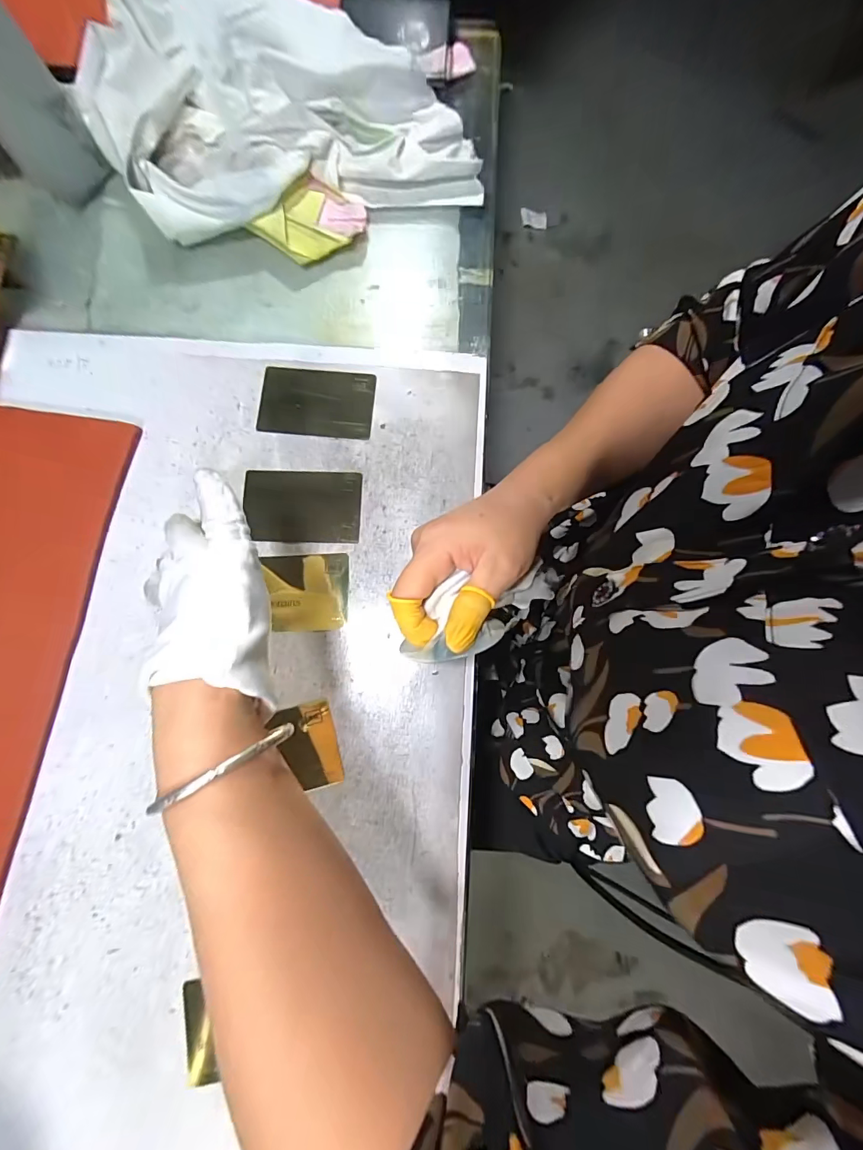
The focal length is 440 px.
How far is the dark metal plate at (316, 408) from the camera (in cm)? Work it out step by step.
Edges: (260, 399), (373, 409)
Actual size ≈ 8.5 cm
Apparent size = √((373 - 260)² + (409 - 399)²) = 113 px
Depth = focal length · actual size / apparent size = 440 · 8.5 / 113 = 33.1 cm
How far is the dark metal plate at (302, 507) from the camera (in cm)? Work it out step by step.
Edges: (242, 506), (360, 509)
Actual size ≈ 8.5 cm
Apparent size = √((360 - 242)² + (509 - 506)²) = 118 px
Depth = focal length · actual size / apparent size = 440 · 8.5 / 118 = 31.7 cm
